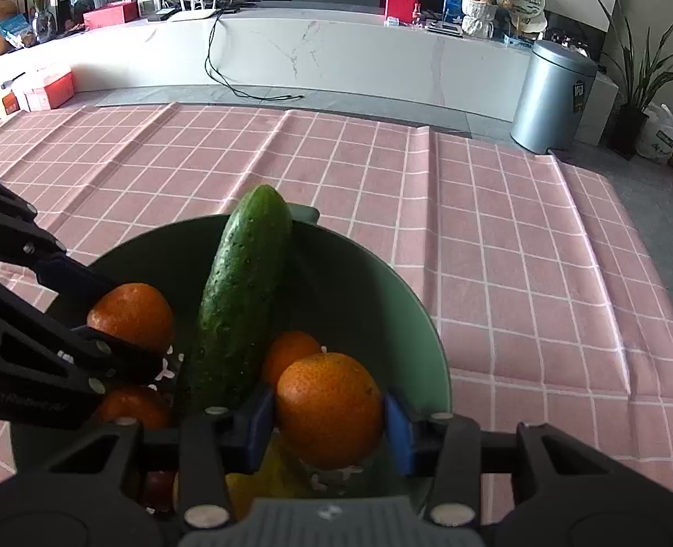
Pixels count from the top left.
Q1. What distance is pixel (x=157, y=1) from the camera at? Measure in millimeters. Answer in JSON.
A1. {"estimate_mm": 1537}

Q2. How far does the camera sit from pixel (x=99, y=235)? Measure in millimeters. Answer in JSON.
A2. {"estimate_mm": 331}

Q3. quick q: pixel (x=635, y=161) under 610 millimetres from the cam? Answer in JSON.
A3. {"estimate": false}

Q4. Pixel (x=662, y=133) is further than pixel (x=369, y=183) by how much? Measure in millimeters. Answer in JSON.
A4. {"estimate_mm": 1005}

Q5. What's the camera depth reading for pixel (x=74, y=195)? Measure in millimeters. Answer in JSON.
A5. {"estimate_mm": 369}

Q6. Camera-to-pixel (x=625, y=239) range? Measure in millimeters. Answer in JSON.
A6. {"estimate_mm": 378}

